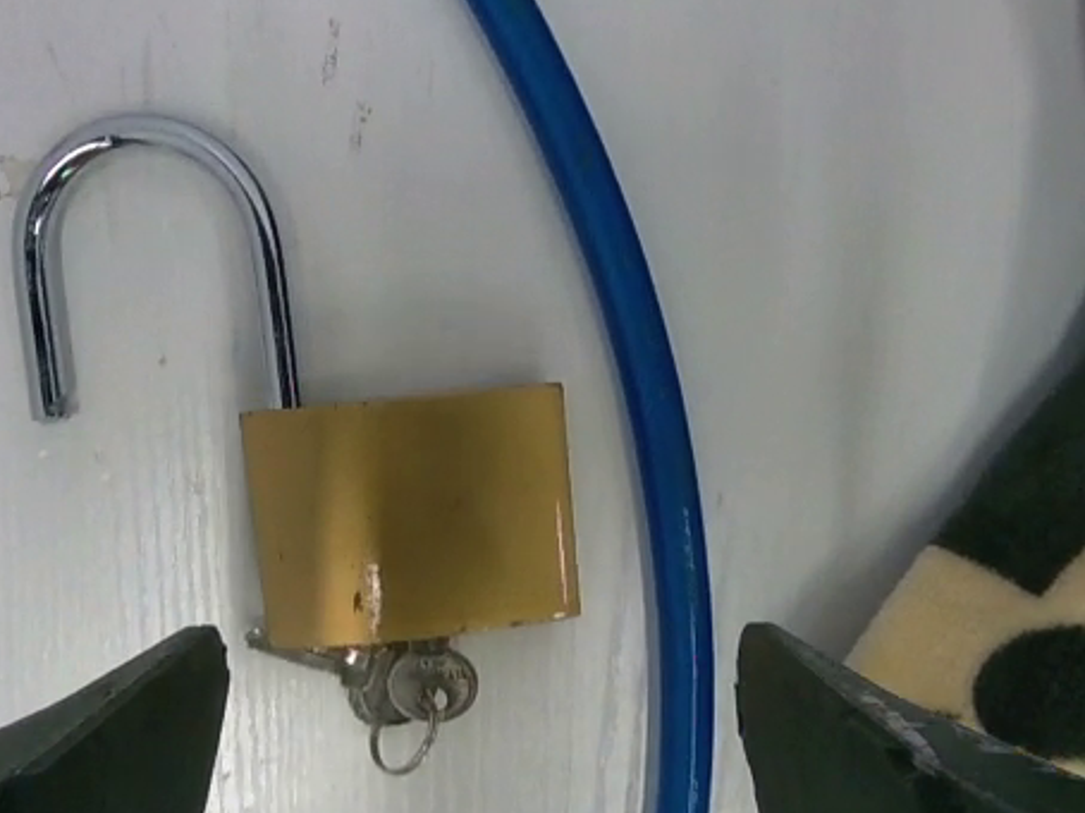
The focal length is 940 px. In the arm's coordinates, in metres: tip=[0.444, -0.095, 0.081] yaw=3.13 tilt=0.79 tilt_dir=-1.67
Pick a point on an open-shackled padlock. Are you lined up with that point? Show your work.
Open-shackled padlock: pixel (412, 515)
Where the gripper would land if lowered straight down: (461, 597)
Offset right in the picture ≈ -0.009 m
Offset up in the picture ≈ 0.017 m
Picture right, in the arm's axes = (cos(yaw), sin(yaw)) = (cos(3.13), sin(3.13)) = (-1.000, 0.012)
Picture up, in the arm's axes = (-sin(yaw), cos(yaw)) = (-0.012, -1.000)
Move = offset right · picture right + offset up · picture up = -0.009 · (-1.000, 0.012) + 0.017 · (-0.012, -1.000) = (0.009, -0.017) m
Target = tip + move = (0.444, -0.095) + (0.009, -0.017) = (0.453, -0.112) m
Length of the move = √(0.009² + (-0.017)²) = 0.019 m
Lined up (within 0.02 m)? 0.019 < 0.02, so yes
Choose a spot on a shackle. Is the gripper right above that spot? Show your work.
Shackle: pixel (139, 130)
Where the gripper would land if lowered straight down: (461, 597)
Offset right in the picture ≈ -0.064 m
Offset up in the picture ≈ 0.095 m
Picture right, in the arm's axes = (cos(yaw), sin(yaw)) = (cos(3.13), sin(3.13)) = (-1.000, 0.012)
Picture up, in the arm's axes = (-sin(yaw), cos(yaw)) = (-0.012, -1.000)
Move = offset right · picture right + offset up · picture up = -0.064 · (-1.000, 0.012) + 0.095 · (-0.012, -1.000) = (0.063, -0.096) m
Target = tip + move = (0.444, -0.095) + (0.063, -0.096) = (0.507, -0.191) m
Length of the move = √(0.063² + (-0.096)²) = 0.115 m
Lined up (within 0.02 m)? 0.115 ≥ 0.02, so no
